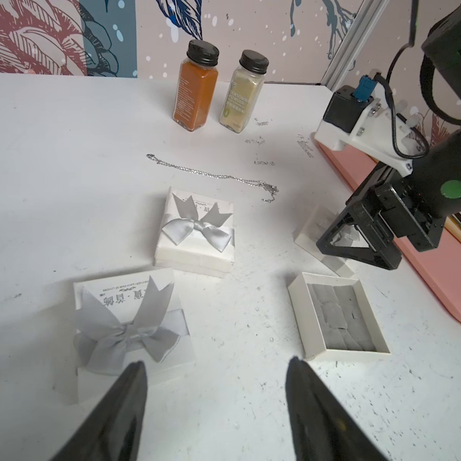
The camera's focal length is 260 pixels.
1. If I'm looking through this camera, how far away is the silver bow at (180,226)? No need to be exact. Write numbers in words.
twenty-four centimetres
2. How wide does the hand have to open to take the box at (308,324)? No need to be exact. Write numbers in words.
eight centimetres
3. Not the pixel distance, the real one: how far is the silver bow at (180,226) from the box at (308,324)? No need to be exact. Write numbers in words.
fifteen centimetres
